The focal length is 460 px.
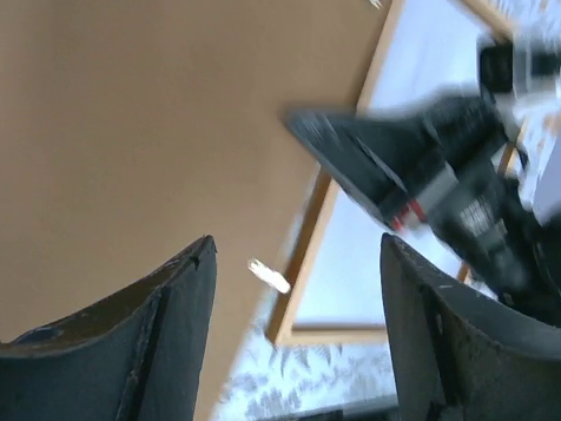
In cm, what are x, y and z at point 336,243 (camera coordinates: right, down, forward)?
(6.3, 3.7, 51.9)

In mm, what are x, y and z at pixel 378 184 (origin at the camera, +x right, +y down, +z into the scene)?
(60, -16, 279)

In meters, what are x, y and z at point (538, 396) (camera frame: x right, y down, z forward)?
(0.029, 0.021, 0.052)

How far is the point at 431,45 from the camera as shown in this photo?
0.507m

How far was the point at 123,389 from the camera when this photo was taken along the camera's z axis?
7.5 cm

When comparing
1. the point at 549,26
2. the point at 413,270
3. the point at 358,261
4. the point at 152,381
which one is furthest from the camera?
the point at 549,26

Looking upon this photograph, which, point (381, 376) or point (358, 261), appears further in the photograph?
point (381, 376)

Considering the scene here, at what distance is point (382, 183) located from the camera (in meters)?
0.280

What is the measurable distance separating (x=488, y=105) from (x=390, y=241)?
0.175m

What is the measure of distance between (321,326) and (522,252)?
0.291 metres

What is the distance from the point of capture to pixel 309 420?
23.03 inches

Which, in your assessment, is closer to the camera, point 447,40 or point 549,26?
point 447,40

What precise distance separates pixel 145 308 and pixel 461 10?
0.551m

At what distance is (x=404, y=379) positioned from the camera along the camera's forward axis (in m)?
0.114

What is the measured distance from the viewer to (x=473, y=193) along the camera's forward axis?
27.4 cm

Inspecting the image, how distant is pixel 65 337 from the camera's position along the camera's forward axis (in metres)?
0.072

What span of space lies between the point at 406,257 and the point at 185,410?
0.066 meters

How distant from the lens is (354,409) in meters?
0.637

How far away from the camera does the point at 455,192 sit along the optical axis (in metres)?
0.269

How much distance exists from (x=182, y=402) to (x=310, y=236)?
367 mm

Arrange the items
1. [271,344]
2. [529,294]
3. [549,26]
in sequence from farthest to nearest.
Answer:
1. [549,26]
2. [271,344]
3. [529,294]

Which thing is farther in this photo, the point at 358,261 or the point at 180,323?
the point at 358,261

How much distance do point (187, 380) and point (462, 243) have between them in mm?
229
